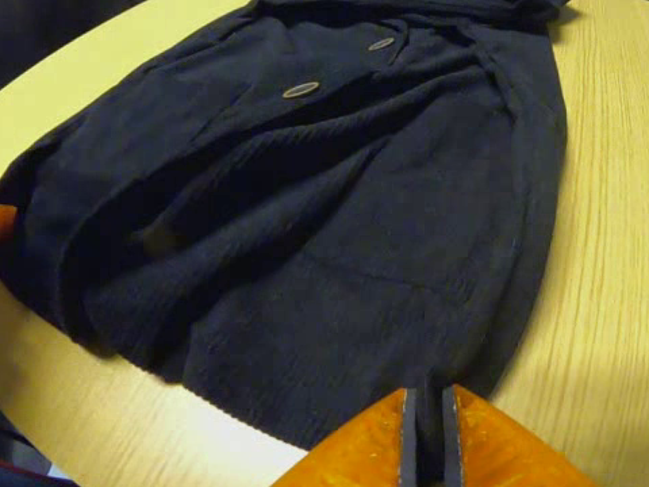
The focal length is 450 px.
From where the camera sits, does the spot at (x=556, y=237) lie nearer than the spot at (x=239, y=84)?
yes

Tell me by how much the spot at (x=319, y=150) is farther from the camera than the spot at (x=198, y=175). Answer in inches. Leave out the unit.
1.2

So how much further back is the spot at (x=126, y=4) than the spot at (x=150, y=374), then (inches)? Leave out the unit.
29.3

How far is the spot at (x=126, y=4) from the spot at (x=319, y=150) (inches)? Leave out the unit.
42.5

please estimate depth for the spot at (x=621, y=483)
Answer in inches. Leave out the unit.
3.9

Estimate the distance that separates the spot at (x=621, y=483) and the spot at (x=556, y=237). Answer in inches. Leave out the unit.
4.7

